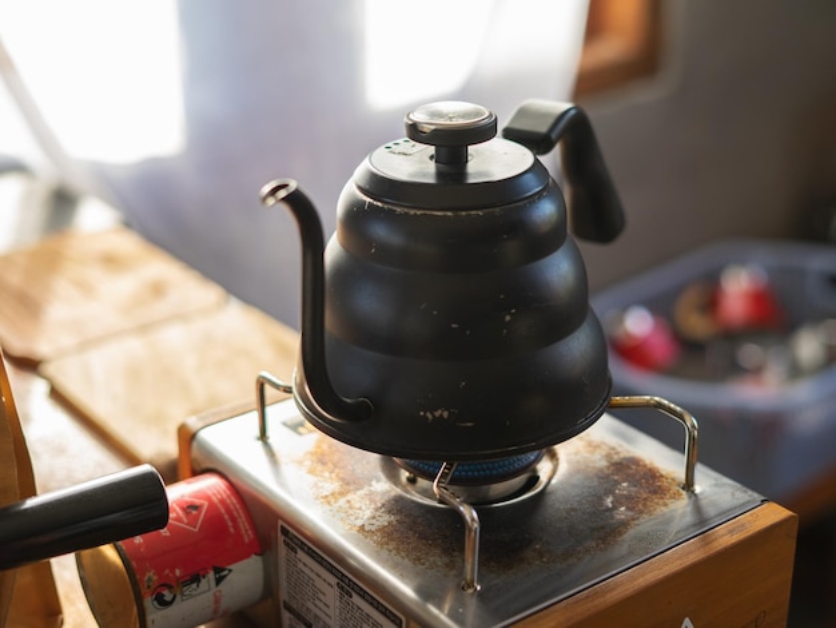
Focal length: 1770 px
Prompt: How far into the scene is the gooseneck spout at pixel (314, 305), counting from the camera?
Response: Roughly 86 centimeters.

Prompt: How far away does the black kettle at pixel (457, 287) sit from the point where this was shot?
Response: Roughly 87 centimeters.

Prompt: How far from the camera would you say the kettle lid at pixel (452, 162) is?
Response: Roughly 89 centimeters.

Prompt: Relative to the camera, is the spot at (43, 457) farther off than the spot at (311, 259)?
Response: Yes.

